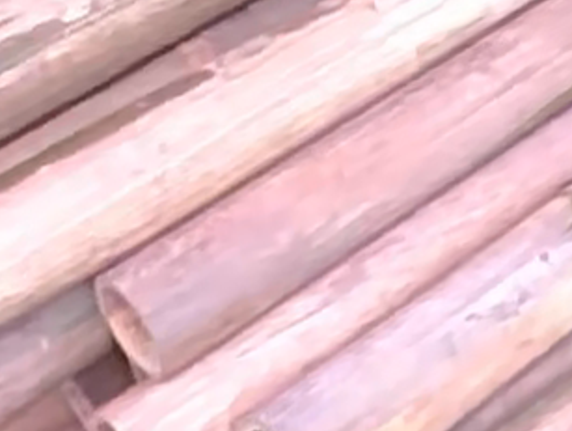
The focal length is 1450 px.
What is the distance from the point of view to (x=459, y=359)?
0.731m

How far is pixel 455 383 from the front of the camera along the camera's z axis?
0.731 metres

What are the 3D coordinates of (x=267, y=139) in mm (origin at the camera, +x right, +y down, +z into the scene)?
(-10, -40, 763)

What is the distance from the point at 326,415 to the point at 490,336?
0.102 meters

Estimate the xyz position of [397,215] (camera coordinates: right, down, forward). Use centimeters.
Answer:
(6.1, 0.0, 79.2)

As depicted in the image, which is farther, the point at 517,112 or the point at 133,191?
the point at 517,112

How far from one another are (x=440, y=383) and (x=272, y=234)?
4.51 inches

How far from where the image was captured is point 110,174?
0.718 meters

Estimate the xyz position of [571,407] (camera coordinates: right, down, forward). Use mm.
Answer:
(147, 99, 735)

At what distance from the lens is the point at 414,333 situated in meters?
0.731

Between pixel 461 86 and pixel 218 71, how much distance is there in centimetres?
14.3

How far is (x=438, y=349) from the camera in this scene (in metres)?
0.725

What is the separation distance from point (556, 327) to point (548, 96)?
0.470ft

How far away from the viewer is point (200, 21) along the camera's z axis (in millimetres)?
816

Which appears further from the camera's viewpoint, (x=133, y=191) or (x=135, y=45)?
(x=135, y=45)

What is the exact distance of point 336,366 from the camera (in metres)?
0.734

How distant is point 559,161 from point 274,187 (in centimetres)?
18.6

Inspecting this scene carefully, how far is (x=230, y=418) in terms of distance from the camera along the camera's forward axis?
729 millimetres

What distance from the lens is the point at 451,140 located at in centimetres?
79.4

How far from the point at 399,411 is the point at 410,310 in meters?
0.062
